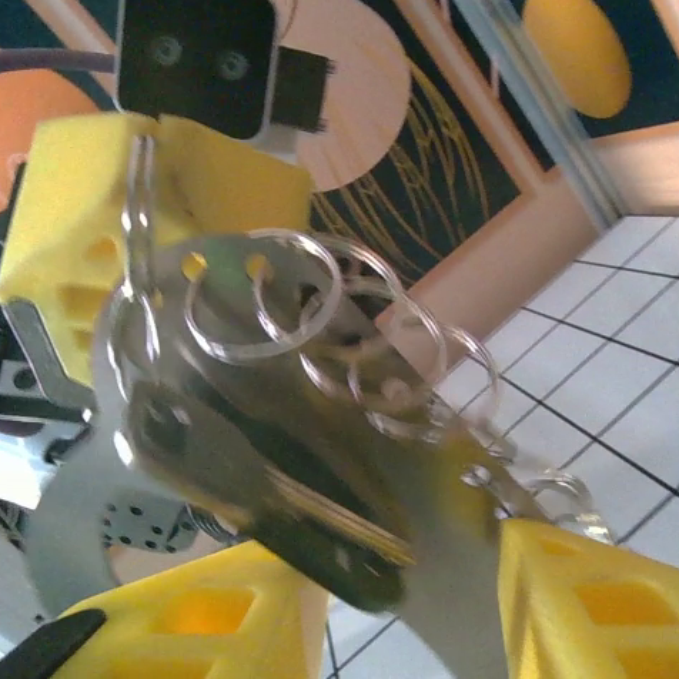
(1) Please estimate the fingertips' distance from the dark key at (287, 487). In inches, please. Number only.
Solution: 1.2
